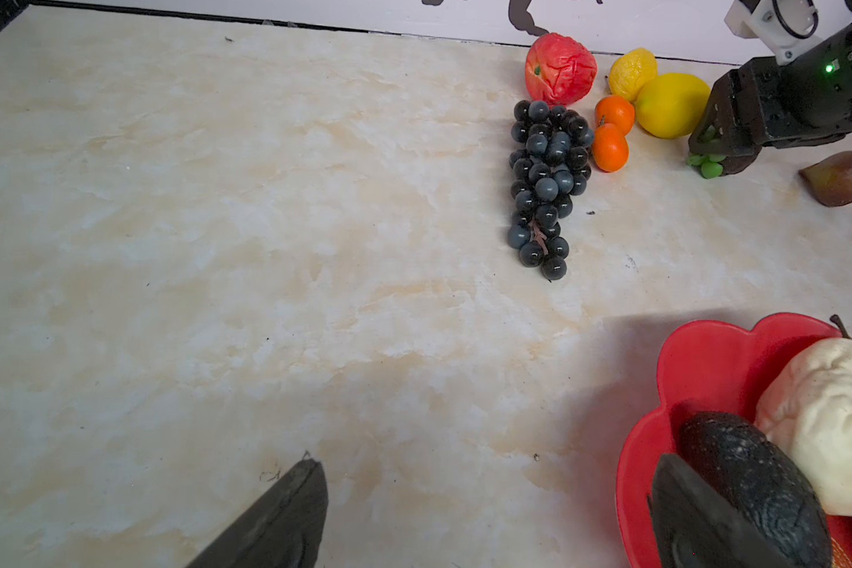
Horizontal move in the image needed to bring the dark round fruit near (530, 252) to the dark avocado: right.
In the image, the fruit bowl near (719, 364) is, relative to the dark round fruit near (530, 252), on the right.
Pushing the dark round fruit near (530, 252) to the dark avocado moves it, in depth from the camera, closer
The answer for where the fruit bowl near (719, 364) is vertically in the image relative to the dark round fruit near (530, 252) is down.
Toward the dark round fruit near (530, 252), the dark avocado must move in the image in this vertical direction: up.
